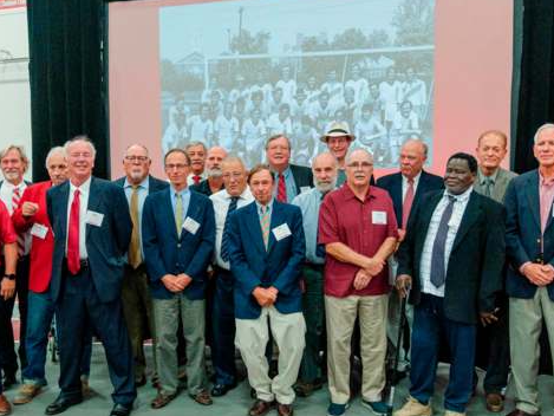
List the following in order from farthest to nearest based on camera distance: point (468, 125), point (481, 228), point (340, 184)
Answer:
1. point (468, 125)
2. point (340, 184)
3. point (481, 228)

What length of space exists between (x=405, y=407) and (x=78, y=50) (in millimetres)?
4973

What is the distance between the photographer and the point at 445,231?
3.11 meters

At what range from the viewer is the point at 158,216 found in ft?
11.1

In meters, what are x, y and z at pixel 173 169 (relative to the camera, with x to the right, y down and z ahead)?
(-0.65, -0.24, 3.42)

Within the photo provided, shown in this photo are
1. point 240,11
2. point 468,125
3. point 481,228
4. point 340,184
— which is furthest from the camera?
point 240,11

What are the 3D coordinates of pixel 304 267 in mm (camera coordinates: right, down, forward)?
(181, 397, 3649)

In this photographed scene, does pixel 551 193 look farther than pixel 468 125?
No

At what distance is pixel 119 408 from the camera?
10.8 feet

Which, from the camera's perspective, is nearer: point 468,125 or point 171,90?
point 468,125

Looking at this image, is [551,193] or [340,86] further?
[340,86]

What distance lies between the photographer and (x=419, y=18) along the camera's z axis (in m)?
4.83

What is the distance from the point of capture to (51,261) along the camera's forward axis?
344cm

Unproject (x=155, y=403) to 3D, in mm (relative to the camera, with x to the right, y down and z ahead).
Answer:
(-758, 1218, 3419)

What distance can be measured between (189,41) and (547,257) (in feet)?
13.6

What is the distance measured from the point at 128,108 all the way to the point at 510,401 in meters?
4.60

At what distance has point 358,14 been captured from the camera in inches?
200

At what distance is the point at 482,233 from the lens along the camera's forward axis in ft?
9.99

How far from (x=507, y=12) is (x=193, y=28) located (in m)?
3.03

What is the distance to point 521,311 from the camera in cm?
313

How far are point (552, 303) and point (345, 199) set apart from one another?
50.2 inches

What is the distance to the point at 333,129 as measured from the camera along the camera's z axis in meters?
3.89

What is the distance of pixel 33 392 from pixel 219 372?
48.0 inches
